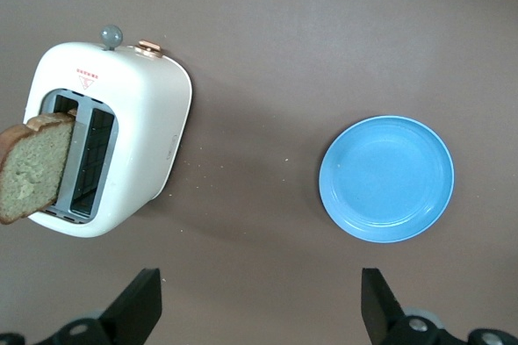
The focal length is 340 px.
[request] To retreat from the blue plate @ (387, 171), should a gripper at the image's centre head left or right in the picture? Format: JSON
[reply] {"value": "left"}
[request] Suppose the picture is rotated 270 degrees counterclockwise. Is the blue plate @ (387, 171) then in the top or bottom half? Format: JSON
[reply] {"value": "bottom"}
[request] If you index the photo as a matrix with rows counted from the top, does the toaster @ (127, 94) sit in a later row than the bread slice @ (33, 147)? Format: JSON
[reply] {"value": "no"}
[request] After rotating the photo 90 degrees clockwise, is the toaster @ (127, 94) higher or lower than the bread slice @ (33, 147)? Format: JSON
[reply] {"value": "lower"}
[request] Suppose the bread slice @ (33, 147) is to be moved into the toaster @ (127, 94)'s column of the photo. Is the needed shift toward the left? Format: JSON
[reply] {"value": "no"}
